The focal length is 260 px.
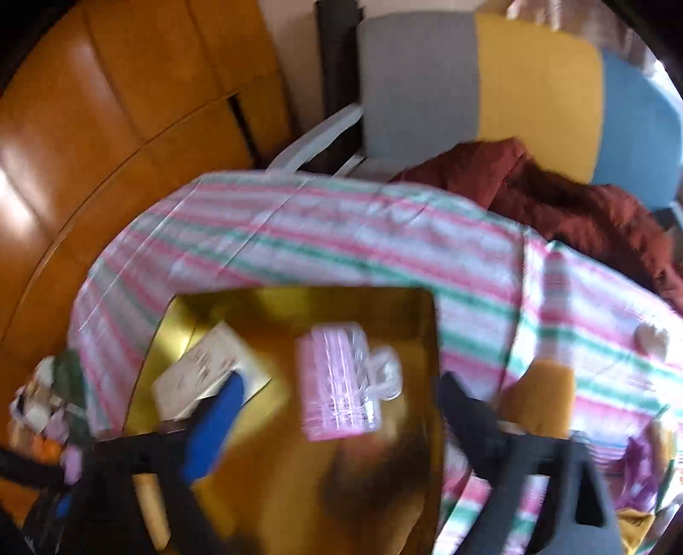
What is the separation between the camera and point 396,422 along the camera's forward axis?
7.40 inches

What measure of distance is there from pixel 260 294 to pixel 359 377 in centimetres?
11.8

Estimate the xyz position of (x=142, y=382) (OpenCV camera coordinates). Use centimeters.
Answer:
(-20.0, 8.5, 20.2)

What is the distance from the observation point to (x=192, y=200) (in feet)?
1.64

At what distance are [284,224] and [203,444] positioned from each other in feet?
1.07

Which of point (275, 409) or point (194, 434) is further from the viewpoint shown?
point (275, 409)

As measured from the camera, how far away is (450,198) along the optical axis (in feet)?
1.10

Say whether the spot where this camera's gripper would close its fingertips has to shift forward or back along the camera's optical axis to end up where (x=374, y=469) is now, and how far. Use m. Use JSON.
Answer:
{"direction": "forward", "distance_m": 0.041}

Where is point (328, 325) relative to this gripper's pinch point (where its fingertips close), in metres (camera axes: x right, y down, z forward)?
(-0.012, -0.011, 0.120)

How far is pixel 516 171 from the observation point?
333 millimetres

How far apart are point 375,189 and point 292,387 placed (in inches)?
11.31

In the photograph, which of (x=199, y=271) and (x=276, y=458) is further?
(x=199, y=271)

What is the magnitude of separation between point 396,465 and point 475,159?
43.2 centimetres

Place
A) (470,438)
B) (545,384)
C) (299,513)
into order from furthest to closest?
(299,513) > (545,384) > (470,438)

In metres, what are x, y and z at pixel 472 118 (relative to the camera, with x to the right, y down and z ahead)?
(0.374, -0.508, 0.539)

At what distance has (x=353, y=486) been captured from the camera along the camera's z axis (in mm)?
165

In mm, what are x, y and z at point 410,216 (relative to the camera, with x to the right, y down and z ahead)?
(88, -104, 311)

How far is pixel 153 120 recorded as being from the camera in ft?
1.72

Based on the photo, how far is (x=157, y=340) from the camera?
0.746 feet

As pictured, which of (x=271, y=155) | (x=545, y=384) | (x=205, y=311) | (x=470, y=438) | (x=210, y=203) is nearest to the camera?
(x=470, y=438)

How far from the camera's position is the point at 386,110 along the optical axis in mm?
658

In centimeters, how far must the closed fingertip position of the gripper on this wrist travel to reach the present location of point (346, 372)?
5.7

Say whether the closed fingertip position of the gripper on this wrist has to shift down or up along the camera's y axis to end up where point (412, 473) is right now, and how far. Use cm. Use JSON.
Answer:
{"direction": "down", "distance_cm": 9.6}

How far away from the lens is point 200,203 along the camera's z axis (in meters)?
0.48

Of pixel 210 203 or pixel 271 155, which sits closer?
pixel 210 203

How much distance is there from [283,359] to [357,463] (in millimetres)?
117

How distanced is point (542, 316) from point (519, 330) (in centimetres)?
4.4
